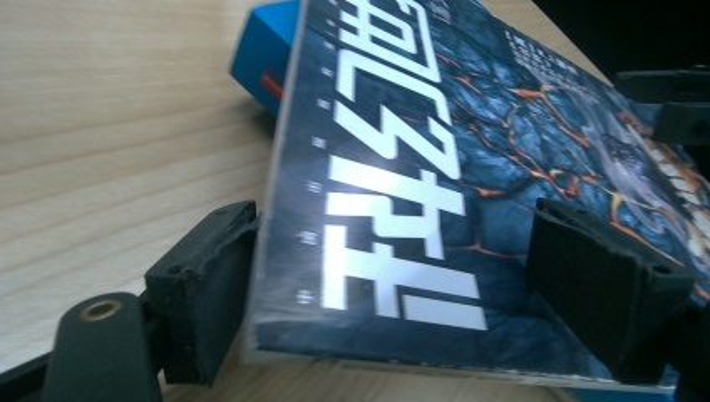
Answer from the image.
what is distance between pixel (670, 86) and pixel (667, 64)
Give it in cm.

Roughly 25.1 cm.

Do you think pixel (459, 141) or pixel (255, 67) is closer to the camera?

Pixel (459, 141) is in front.

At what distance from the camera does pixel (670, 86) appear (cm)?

26.0 cm or so.

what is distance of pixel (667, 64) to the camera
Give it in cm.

Somewhere near 44.0 cm.

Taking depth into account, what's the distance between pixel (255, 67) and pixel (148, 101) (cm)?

roughly 4.4 cm

